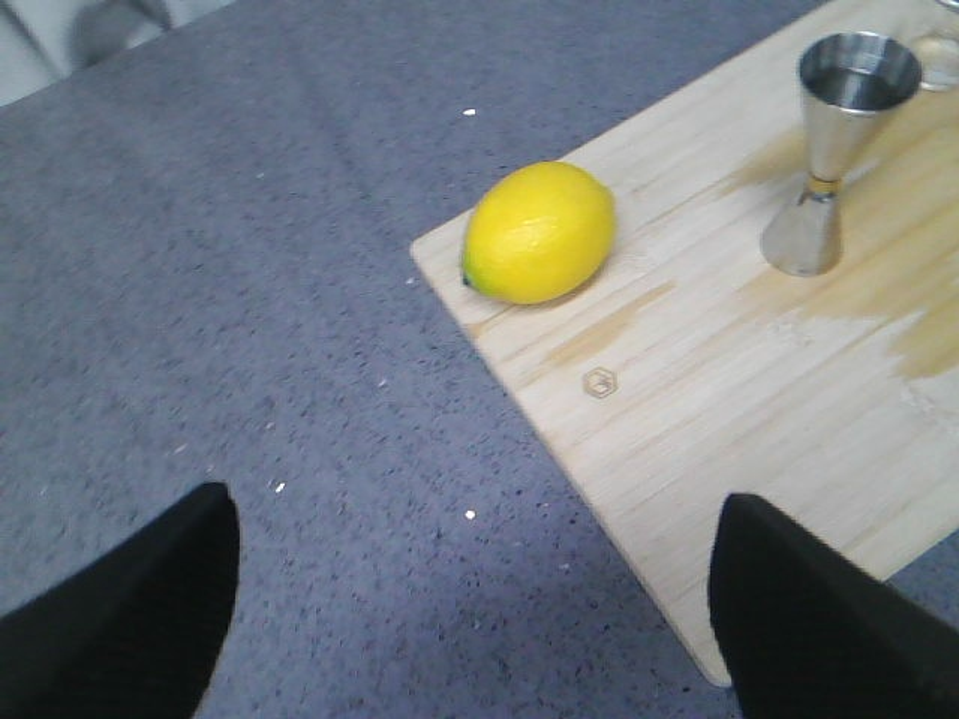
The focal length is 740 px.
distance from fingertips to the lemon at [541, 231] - 9.8 in
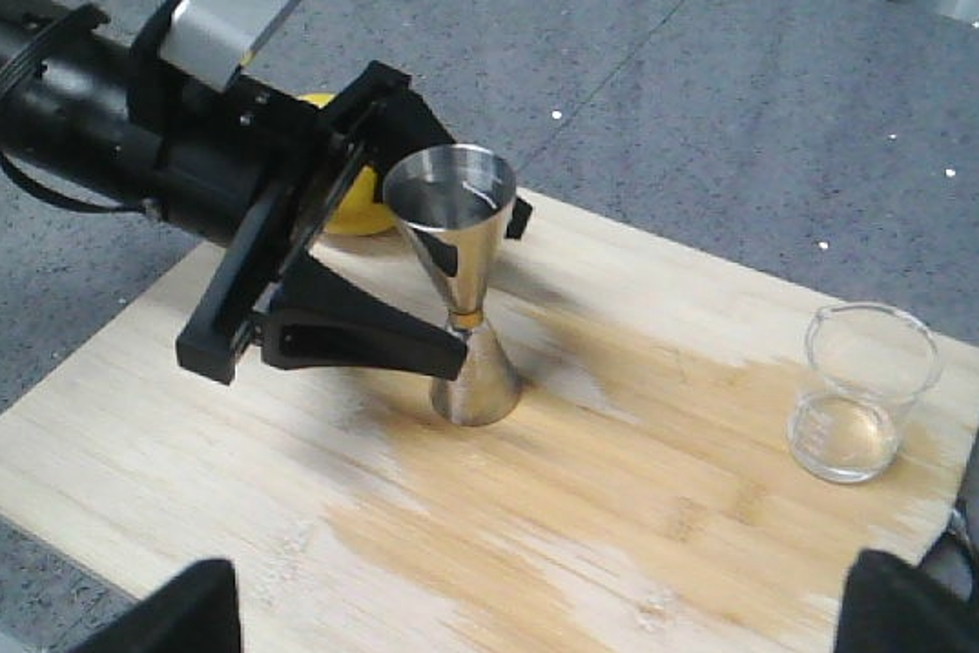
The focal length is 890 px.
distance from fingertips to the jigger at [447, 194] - 8.8 in
